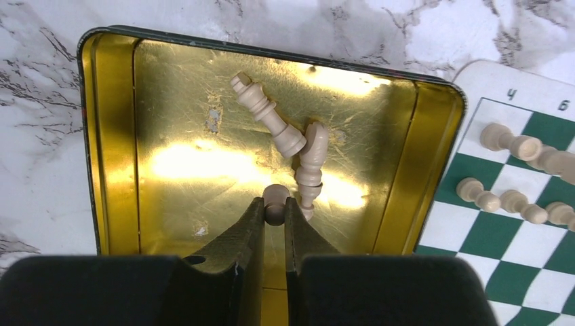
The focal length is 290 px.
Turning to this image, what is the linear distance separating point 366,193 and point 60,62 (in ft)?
0.676

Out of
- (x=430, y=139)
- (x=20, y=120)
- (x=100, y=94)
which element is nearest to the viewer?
(x=100, y=94)

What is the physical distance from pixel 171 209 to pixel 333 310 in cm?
19.1

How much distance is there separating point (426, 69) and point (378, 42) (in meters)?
0.035

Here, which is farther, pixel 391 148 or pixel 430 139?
pixel 391 148

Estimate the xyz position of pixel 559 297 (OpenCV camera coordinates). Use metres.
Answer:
(0.224, 0.109, 0.243)

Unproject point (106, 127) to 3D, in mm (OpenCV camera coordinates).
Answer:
(-91, -19, 145)

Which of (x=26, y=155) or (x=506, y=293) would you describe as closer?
(x=26, y=155)

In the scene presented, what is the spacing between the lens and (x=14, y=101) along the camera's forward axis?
177mm

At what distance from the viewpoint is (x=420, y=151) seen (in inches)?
6.69

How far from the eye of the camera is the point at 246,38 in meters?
0.169

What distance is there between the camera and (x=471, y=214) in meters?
0.213

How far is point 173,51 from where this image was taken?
16.7 centimetres

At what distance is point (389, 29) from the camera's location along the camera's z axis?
0.170 meters

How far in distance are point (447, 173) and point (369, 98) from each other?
0.078 meters

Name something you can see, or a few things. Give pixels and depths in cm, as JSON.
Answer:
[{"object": "gold tray", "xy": [112, 136], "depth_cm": 15.2}]

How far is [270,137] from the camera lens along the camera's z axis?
0.610 feet

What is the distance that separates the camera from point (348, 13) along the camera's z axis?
16.6cm
